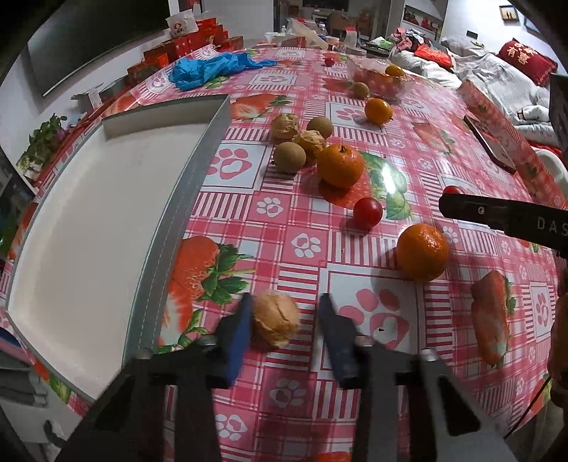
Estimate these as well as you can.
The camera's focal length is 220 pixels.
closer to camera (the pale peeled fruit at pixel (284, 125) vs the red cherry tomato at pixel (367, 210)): The red cherry tomato
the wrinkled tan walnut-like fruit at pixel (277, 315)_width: 2.2 centimetres
